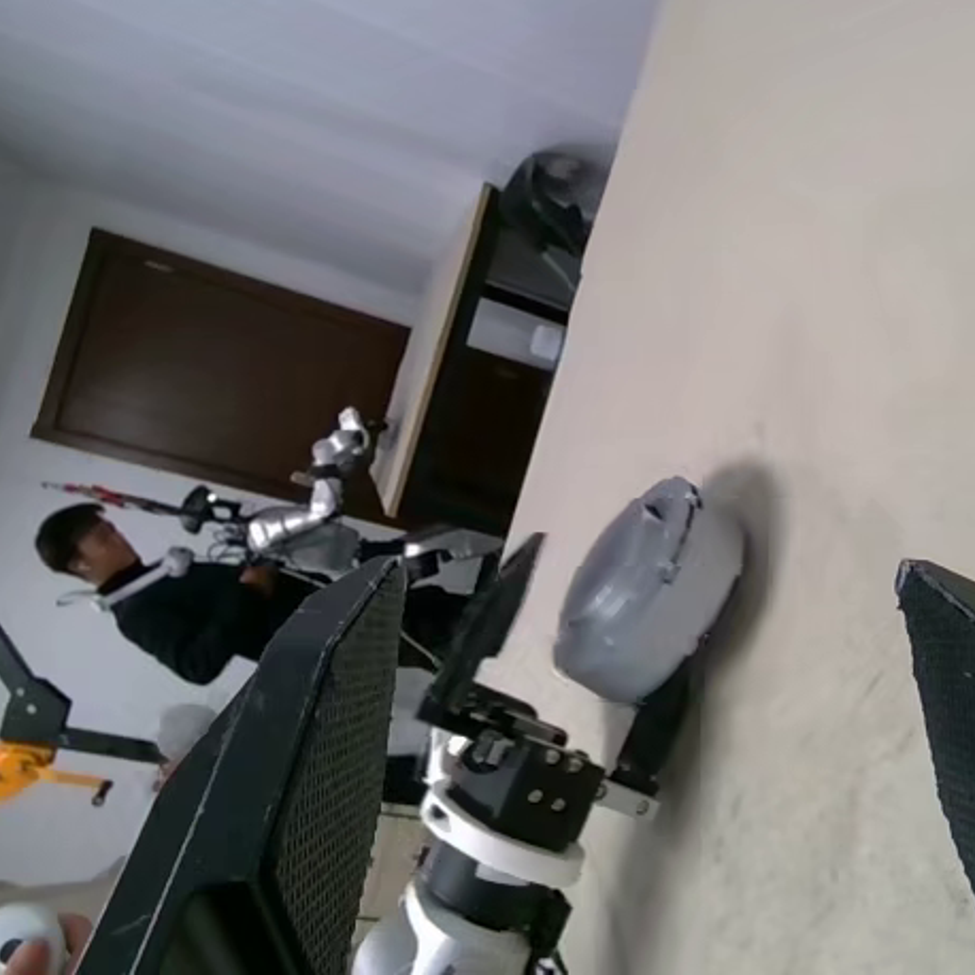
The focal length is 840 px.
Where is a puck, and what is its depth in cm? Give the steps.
Pixel: (641, 582)
Edges: (585, 685), (706, 505)
Size in pixels = sqrt((706 - 585)**2 + (685 - 505)**2) = 217 px
Real size ~ 8.7 cm
Depth = focal length * real size / size in pixels = 840 * 8.7 / 217 = 33.7 cm
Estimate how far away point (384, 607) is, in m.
0.10
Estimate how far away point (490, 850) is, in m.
0.29
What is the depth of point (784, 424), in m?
0.32
